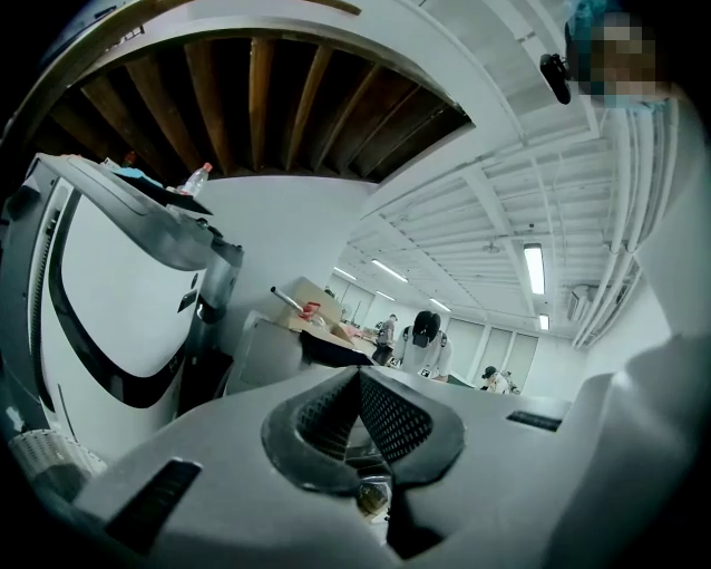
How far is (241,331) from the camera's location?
1.395 meters

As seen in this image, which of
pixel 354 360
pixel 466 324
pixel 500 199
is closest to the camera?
pixel 354 360

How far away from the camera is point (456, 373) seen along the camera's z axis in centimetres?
477.9

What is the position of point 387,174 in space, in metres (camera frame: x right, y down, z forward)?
(0.370, -1.292, 1.748)

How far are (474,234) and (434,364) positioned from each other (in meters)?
1.937

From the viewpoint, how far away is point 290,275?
1.579 metres

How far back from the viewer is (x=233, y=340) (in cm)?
136.7

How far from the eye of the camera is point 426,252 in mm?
3171

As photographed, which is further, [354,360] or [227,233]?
[227,233]

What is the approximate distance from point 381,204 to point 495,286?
298.5 cm

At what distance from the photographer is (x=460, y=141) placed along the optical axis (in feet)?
2.801

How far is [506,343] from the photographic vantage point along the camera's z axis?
13.715ft

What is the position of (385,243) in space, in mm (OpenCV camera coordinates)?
(637, -881, 3534)

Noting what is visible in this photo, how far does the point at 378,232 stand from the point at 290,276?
84.49 inches

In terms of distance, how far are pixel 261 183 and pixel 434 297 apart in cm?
544.5

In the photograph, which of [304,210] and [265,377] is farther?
[304,210]

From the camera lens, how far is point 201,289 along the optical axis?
2.539 ft

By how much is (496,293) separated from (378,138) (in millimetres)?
3971

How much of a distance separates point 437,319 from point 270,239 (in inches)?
59.83

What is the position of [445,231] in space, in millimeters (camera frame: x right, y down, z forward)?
(1362, -808, 2311)

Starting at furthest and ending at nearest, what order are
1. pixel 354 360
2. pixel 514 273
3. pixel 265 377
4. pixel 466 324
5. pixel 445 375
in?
1. pixel 466 324
2. pixel 514 273
3. pixel 445 375
4. pixel 354 360
5. pixel 265 377

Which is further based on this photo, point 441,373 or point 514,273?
point 514,273

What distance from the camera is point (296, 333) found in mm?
724
